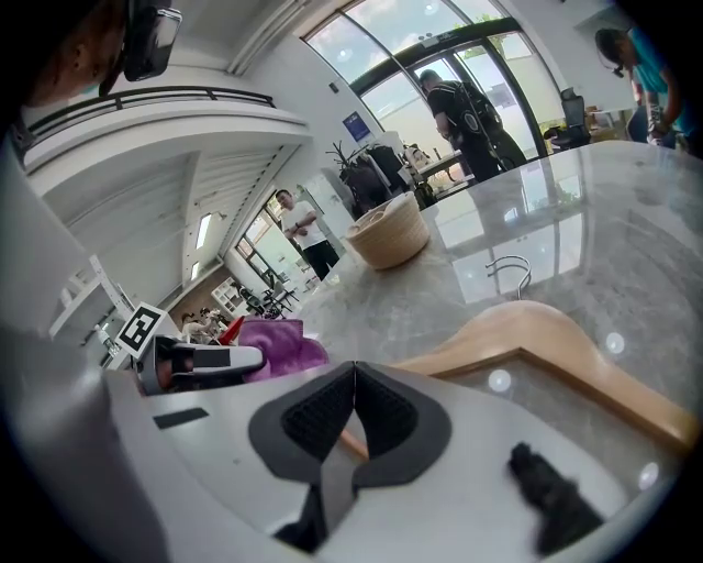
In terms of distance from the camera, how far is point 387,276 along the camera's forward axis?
0.990 ft

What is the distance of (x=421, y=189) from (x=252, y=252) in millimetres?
4958

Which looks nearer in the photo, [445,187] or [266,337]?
[266,337]

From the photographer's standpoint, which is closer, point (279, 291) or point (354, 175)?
point (354, 175)

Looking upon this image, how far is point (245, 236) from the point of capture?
4607 mm

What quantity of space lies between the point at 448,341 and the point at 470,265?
0.395 feet

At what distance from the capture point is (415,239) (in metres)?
0.28

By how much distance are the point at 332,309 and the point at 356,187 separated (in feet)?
7.54

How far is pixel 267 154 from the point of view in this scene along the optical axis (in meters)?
2.53

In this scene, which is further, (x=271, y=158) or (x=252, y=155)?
(x=271, y=158)

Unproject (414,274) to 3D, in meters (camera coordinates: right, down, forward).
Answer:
(0.093, -0.010, 0.255)

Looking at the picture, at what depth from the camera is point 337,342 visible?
9.11 inches

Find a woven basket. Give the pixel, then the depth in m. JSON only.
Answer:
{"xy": [386, 233], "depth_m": 0.268}

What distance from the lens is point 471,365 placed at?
0.10 metres

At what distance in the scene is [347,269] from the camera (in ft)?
1.51

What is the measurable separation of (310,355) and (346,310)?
12.6 centimetres

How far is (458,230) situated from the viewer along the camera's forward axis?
0.28m

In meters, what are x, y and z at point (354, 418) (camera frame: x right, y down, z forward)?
(-0.002, 0.130, 0.132)

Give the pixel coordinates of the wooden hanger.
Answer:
[548, 343]
